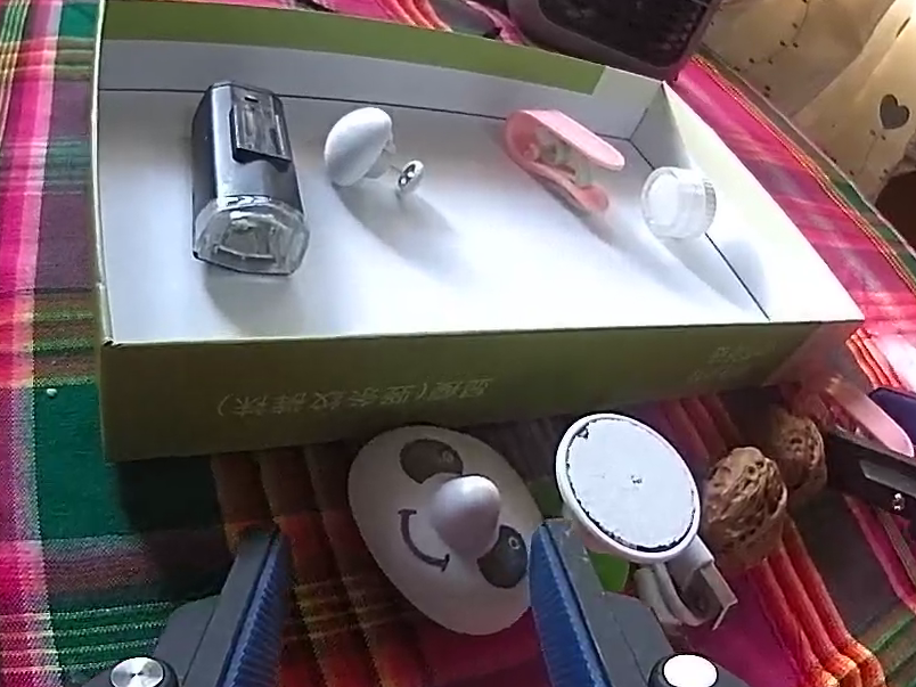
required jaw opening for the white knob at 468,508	0.5 inches.
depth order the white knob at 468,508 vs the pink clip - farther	The pink clip.
